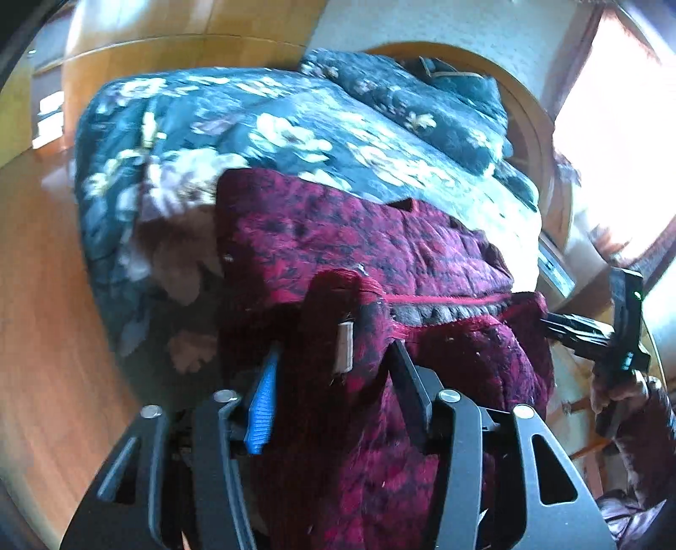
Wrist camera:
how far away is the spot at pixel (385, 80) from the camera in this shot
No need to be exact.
107 centimeters
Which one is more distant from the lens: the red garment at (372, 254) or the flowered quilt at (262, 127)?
the flowered quilt
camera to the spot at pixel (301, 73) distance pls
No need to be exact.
107 centimeters
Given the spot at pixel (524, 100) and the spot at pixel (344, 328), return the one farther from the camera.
the spot at pixel (524, 100)
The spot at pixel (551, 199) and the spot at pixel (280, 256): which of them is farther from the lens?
the spot at pixel (551, 199)
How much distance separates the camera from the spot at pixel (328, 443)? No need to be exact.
10 centimeters
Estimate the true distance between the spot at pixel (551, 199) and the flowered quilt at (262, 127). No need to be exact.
176 centimeters
